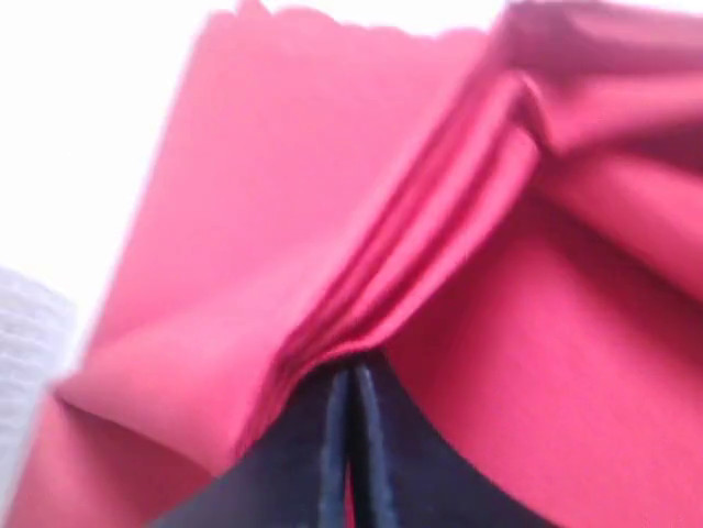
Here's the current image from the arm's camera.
With the point at (20,329) set to zero depth, the point at (58,183) sits at six centimetres.
